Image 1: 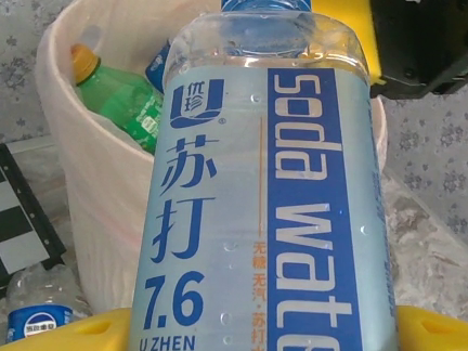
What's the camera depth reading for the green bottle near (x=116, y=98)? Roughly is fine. Close to 0.35 m.
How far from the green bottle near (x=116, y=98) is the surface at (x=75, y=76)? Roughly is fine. Looks like 0.04 m.
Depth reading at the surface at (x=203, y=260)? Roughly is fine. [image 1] Maybe 0.08 m.
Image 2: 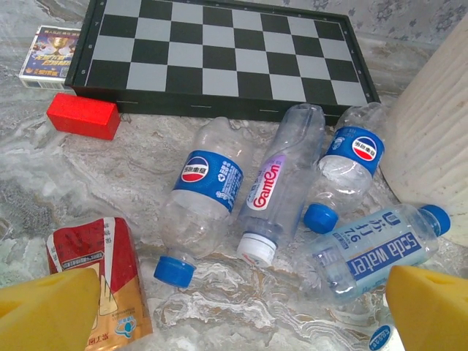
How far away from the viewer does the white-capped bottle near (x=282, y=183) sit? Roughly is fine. Maybe 0.26 m.
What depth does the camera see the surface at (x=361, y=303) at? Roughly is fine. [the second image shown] It's roughly 0.27 m from the lens.
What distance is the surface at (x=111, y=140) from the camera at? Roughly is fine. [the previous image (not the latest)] 0.24 m or so.
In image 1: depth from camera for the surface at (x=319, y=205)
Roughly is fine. 0.08 m.
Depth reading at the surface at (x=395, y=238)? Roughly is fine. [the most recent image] About 0.25 m.
